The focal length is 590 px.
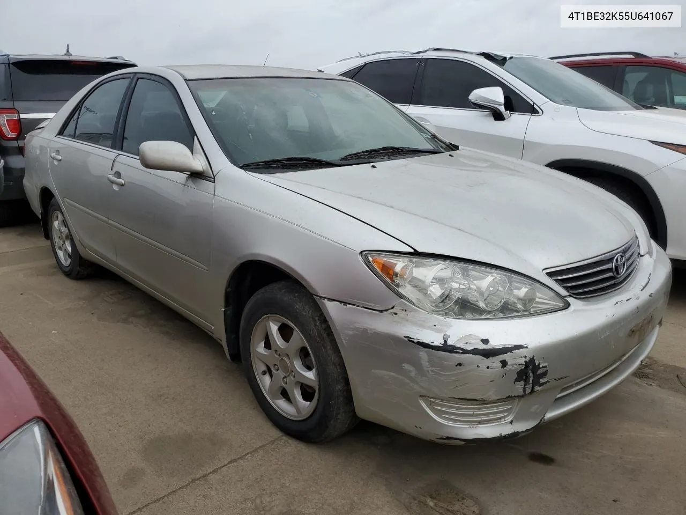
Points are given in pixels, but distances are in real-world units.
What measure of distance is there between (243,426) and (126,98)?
213cm

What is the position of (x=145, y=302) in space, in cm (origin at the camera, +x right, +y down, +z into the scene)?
(-135, 31, 402)

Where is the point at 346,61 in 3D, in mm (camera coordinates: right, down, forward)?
(35, -1963, 5922)

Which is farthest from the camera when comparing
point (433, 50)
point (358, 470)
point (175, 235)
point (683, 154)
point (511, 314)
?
point (433, 50)

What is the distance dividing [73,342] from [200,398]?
1060 mm

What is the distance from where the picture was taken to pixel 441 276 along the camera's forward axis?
1.97m

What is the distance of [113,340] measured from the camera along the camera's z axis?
3.44 m

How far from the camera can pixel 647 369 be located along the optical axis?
3.09m

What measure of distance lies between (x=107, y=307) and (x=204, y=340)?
0.90m

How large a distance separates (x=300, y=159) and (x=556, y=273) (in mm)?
1283

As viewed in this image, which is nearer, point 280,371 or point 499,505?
point 499,505

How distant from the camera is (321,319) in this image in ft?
7.21

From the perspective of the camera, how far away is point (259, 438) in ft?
8.23

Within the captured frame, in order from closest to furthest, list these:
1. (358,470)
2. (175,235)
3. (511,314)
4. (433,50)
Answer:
(511,314) < (358,470) < (175,235) < (433,50)

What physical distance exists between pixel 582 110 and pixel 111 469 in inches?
152

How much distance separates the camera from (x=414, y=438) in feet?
8.25

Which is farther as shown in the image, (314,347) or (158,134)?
(158,134)

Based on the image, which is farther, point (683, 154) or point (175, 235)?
point (683, 154)

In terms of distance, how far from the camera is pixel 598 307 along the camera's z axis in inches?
82.7

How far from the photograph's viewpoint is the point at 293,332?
234cm

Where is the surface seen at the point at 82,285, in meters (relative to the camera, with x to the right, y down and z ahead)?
(-1.92, 0.20, 4.35)

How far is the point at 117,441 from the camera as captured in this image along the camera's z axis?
2496 mm

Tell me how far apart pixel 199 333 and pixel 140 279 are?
0.48 m
